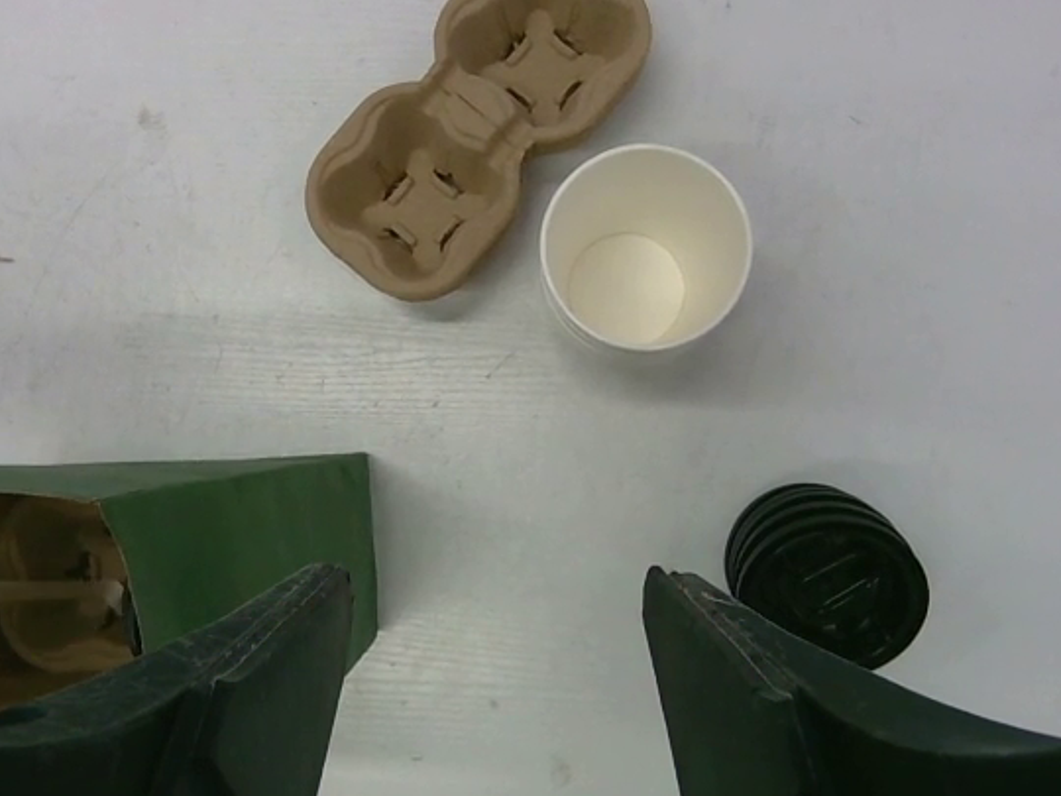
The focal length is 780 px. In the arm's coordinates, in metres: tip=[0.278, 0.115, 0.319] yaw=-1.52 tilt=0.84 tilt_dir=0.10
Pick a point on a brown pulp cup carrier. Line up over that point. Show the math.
Brown pulp cup carrier: pixel (539, 40)
Spot straight below the gripper: (522, 445)
Gap right in the picture ≈ 0.009 m
Gap up in the picture ≈ 0.240 m
Picture right, in the arm's axes = (cos(yaw), sin(yaw)) = (cos(-1.52), sin(-1.52)) = (0.051, -0.999)
Picture up, in the arm's axes = (-sin(yaw), cos(yaw)) = (0.999, 0.051)
Move = gap right × picture right + gap up × picture up = 0.009 × (0.051, -0.999) + 0.240 × (0.999, 0.051) = (0.240, 0.003) m
New position = tip + move = (0.278, 0.115) + (0.240, 0.003) = (0.518, 0.118) m
Length of the move = √(0.240² + 0.003²) = 0.240 m
Lined up before moving (within 0.02 m)? 0.240 ≥ 0.02, so no
